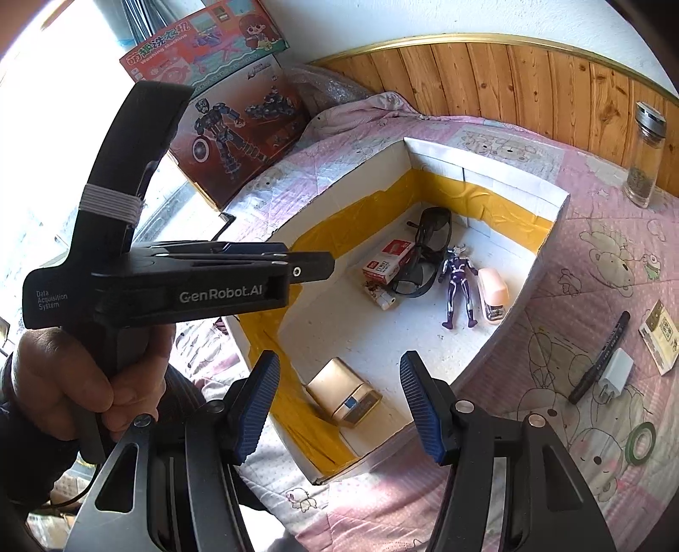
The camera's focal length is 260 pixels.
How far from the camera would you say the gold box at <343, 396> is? Approx. 21.7 cm
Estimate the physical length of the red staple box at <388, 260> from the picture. Approx. 7.5 cm
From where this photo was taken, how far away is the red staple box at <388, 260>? Approx. 31.3 cm
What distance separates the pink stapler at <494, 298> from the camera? Approx. 21.9 cm
